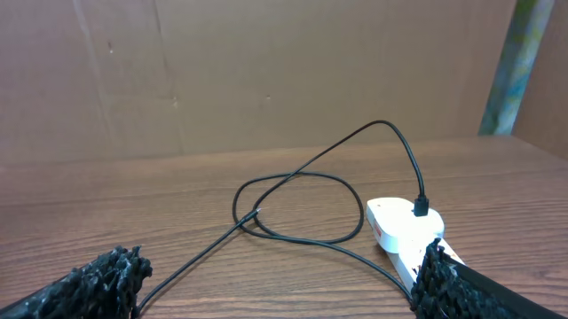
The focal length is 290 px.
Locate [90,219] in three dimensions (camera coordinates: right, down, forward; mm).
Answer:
(-289, 92, 431)

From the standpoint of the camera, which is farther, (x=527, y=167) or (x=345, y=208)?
(x=527, y=167)

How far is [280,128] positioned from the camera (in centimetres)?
62.0

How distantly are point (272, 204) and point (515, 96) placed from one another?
0.581 m

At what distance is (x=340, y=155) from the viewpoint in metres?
0.584

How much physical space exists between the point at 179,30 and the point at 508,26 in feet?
2.075

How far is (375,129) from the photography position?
2.072 feet

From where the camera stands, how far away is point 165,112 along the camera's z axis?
0.596 metres

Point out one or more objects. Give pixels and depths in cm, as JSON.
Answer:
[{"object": "brown board", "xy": [265, 72], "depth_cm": 57.2}]

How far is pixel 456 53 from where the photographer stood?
574 millimetres

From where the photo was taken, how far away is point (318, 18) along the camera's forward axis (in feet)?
1.759

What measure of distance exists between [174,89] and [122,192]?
22.3cm

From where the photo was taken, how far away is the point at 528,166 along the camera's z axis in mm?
509

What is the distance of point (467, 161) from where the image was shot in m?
0.534

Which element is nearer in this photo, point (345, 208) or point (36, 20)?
point (345, 208)

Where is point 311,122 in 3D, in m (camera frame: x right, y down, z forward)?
(0.063, -0.076, 0.619)

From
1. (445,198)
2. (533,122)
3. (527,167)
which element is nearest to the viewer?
(445,198)

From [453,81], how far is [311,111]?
0.985 ft
